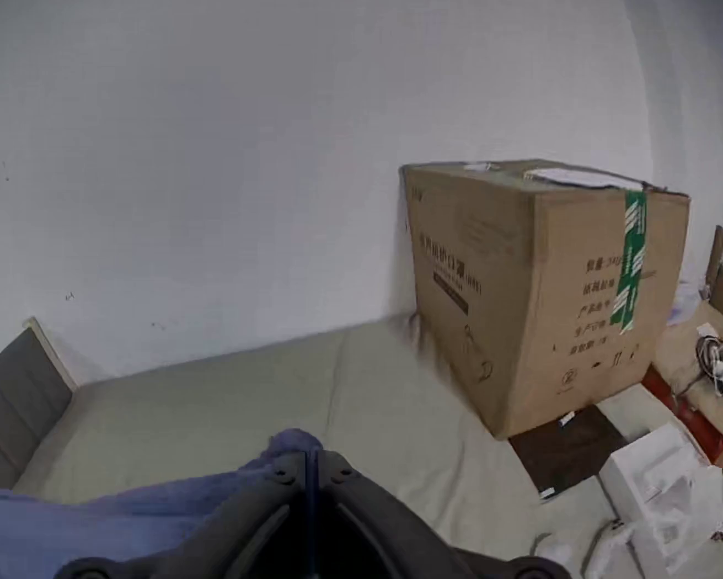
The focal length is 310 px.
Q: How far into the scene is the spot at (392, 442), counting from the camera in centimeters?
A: 61.8 centimetres
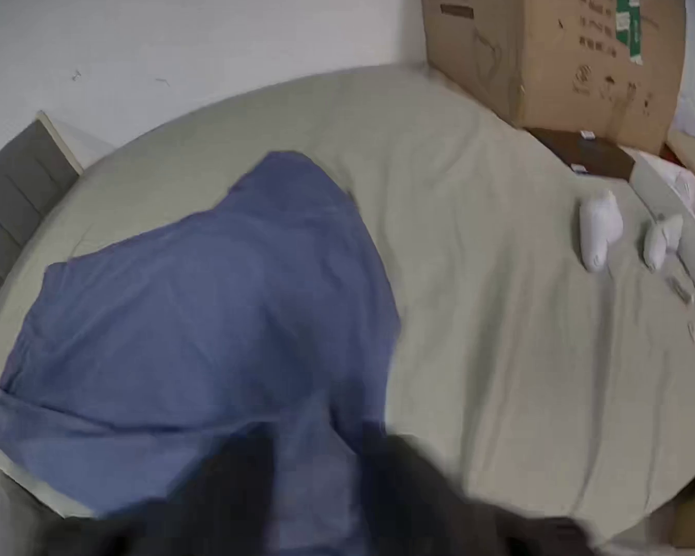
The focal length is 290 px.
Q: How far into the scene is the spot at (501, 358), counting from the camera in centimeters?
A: 22.1 centimetres
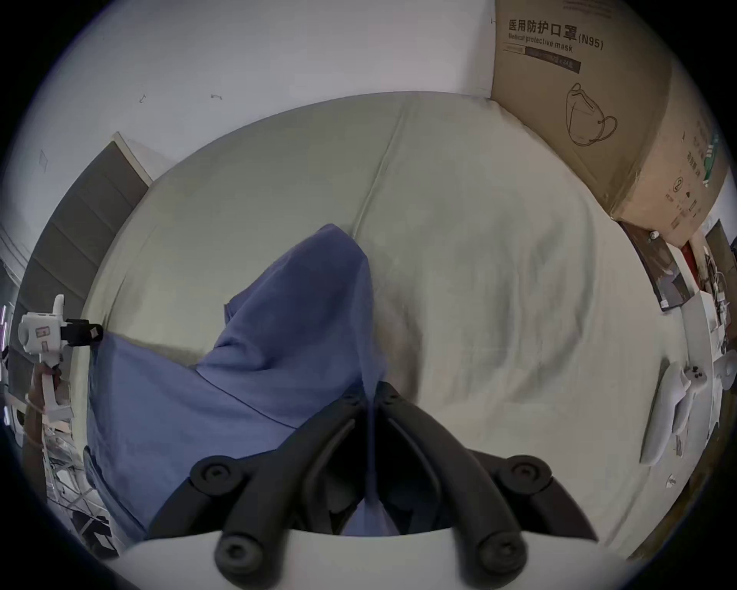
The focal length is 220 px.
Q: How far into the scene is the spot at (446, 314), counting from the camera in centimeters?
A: 15.3 centimetres
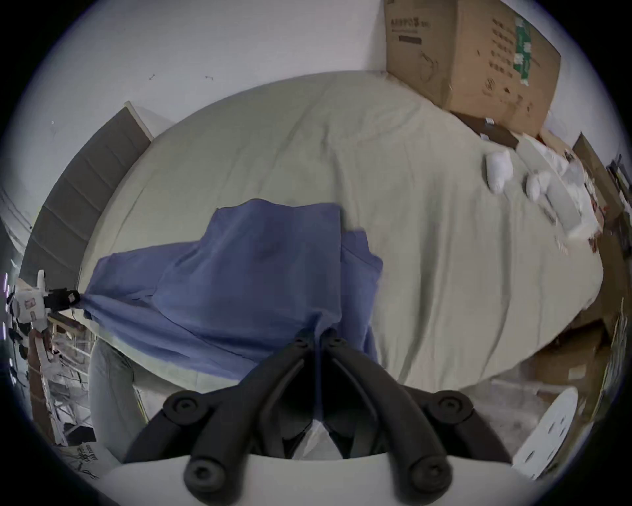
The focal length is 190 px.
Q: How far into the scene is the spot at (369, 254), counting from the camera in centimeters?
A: 19.1 centimetres
